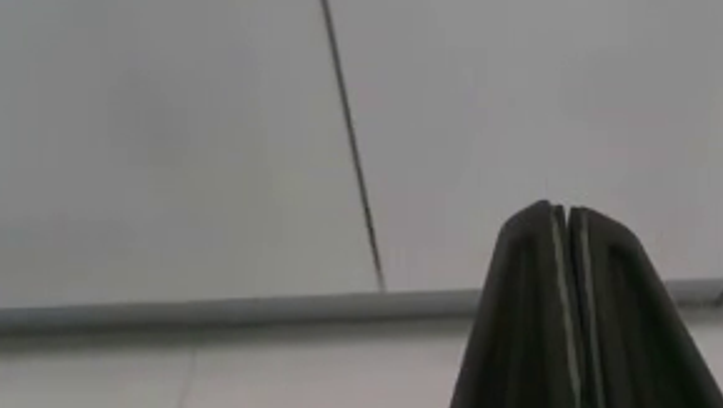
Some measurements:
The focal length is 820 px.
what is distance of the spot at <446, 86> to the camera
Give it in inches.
23.2in.
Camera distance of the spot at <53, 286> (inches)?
31.3in.
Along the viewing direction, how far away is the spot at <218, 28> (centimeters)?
56.9cm.
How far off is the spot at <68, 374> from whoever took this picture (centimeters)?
88.3cm.
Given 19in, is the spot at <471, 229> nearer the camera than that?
No.
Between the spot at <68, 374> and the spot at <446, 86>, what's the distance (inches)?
20.8in.
